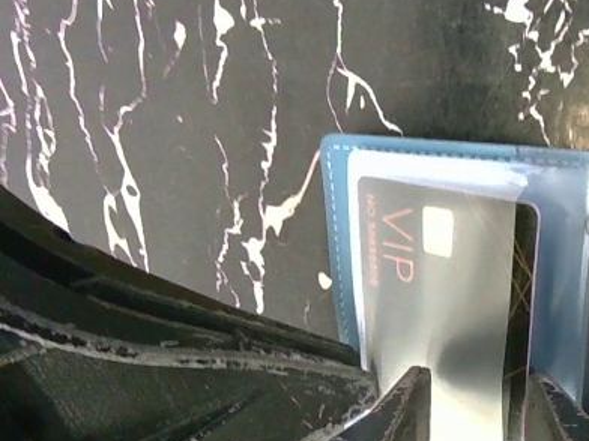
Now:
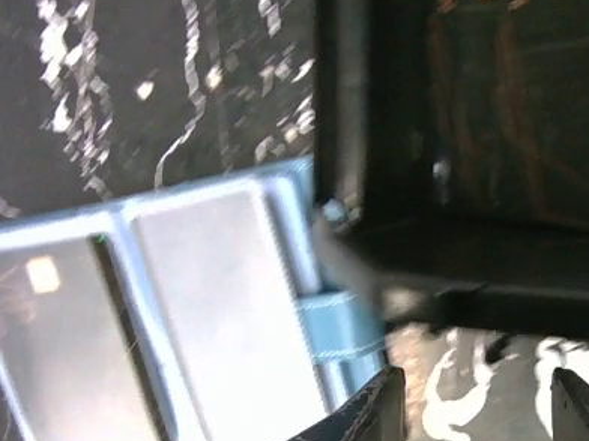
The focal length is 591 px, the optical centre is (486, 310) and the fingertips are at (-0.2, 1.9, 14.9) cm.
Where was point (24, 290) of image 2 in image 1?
[413, 242]
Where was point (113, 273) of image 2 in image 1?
[529, 262]
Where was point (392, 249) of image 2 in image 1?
out of view
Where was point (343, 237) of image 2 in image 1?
out of view
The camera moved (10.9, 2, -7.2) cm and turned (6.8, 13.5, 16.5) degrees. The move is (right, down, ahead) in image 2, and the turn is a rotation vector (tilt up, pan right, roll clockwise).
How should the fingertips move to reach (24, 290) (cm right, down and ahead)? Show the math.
Same point in image 1: (413, 242)
Lens distortion: small
Without the rotation = (413, 242) rotated by (-6.8, -13.5, -16.5) degrees = (260, 355)
Shift in x = 260 - 24 = 236 px
Pixels from centre = 260 - 486 = -226 px
Depth = (focal length * move right - pixels from centre * move ahead) / shift = (591 * 10.9 - (-226) * (-7.2)) / 236 = (6441.9 - 1627.2) / 236 = 4814.7 / 236 = 20.4 cm
Right of the camera: about -16.2 cm
Down from the camera: about -0.7 cm
From the fingertips = (right, down, depth) - fingertips = (-16.2, -0.7, 20.4) - (-0.2, 1.9, 14.9) = (-16.0, -2.6, 5.5) cm
Would closing now pinch that exact spot? no
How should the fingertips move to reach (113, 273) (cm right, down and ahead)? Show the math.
Same point in image 1: (529, 262)
Lens distortion: small
Without the rotation = (529, 262) rotated by (-6.8, -13.5, -16.5) degrees = (385, 341)
Shift in x = 385 - 113 = 272 px
Pixels from centre = 385 - 486 = -101 px
Depth = (focal length * move right - pixels from centre * move ahead) / shift = (591 * 10.9 - (-101) * (-7.2)) / 272 = (6441.9 - 727.2) / 272 = 5714.7 / 272 = 21.0 cm
Right of the camera = (x - centre x) * depth / focal length = (113 - 486) * 21.0 / 591 = -13.3 cm
Down from the camera = (y - centre y) * depth / focal length = (273 - 310) * 21.0 / 591 = -1.3 cm
From the fingertips = (right, down, depth) - fingertips = (-13.3, -1.3, 21.0) - (-0.2, 1.9, 14.9) = (-13.1, -3.2, 6.1) cm
Would closing now pinch that exact spot? no
